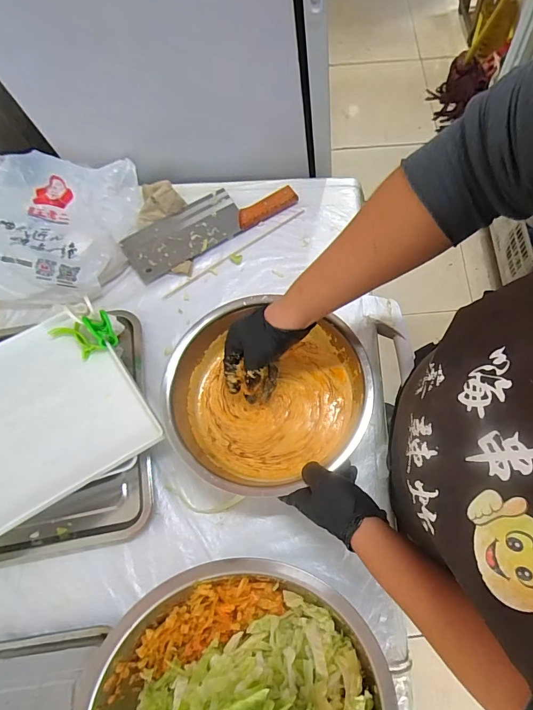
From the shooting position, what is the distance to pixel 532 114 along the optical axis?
0.863 feet

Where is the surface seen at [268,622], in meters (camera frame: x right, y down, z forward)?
(0.008, 0.343, 0.452)

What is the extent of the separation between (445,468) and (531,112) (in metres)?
0.260

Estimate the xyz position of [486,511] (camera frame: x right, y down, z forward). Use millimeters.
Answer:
(143, 104, 215)

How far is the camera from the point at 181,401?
1.906 ft

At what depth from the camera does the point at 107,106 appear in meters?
0.804

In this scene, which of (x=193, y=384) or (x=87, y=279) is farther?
(x=87, y=279)

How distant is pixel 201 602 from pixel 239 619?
0.185 feet

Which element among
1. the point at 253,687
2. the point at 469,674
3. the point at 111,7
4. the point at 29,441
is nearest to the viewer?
the point at 469,674

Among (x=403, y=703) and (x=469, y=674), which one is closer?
(x=469, y=674)

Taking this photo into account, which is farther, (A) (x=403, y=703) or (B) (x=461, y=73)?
(B) (x=461, y=73)

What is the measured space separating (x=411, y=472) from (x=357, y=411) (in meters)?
0.260

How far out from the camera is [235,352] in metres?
0.538

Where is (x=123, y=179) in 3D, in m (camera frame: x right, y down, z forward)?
(-0.236, -0.297, 0.815)

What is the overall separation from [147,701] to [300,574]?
238 mm

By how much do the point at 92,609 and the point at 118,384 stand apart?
1.030ft

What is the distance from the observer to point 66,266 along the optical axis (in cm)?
75.5

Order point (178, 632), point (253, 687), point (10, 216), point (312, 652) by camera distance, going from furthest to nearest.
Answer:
point (10, 216), point (178, 632), point (312, 652), point (253, 687)

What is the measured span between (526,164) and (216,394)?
47.6 centimetres

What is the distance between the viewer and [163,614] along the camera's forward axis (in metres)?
0.470

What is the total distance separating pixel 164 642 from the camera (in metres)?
0.469

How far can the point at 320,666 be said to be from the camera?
1.268ft

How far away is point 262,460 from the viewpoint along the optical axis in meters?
0.556
